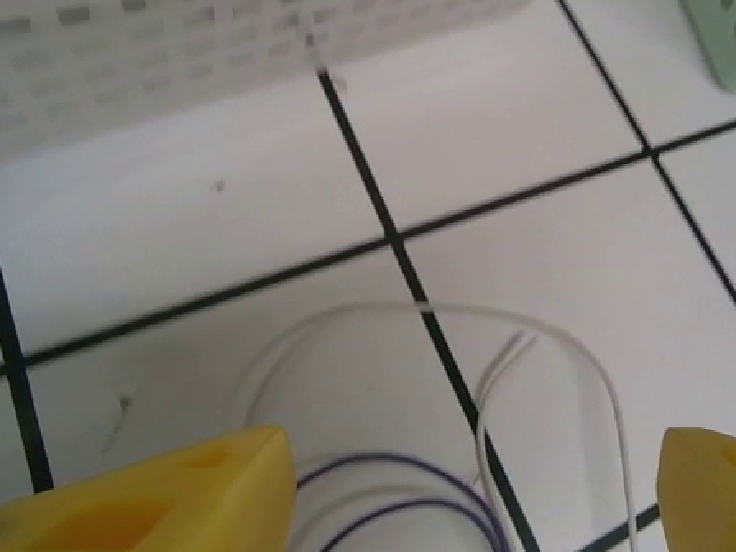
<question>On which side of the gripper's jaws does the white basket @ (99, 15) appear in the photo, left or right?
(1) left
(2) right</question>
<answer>(1)</answer>
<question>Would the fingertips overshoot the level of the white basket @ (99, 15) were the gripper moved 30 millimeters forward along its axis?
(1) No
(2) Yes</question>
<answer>(1)</answer>
